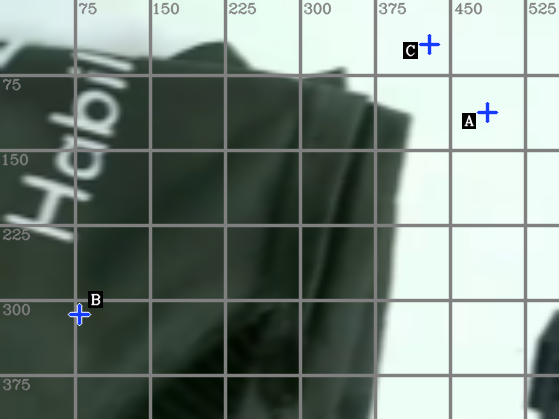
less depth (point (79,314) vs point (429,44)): Point (79,314)
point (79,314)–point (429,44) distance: 0.197 metres
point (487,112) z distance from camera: 0.320 metres
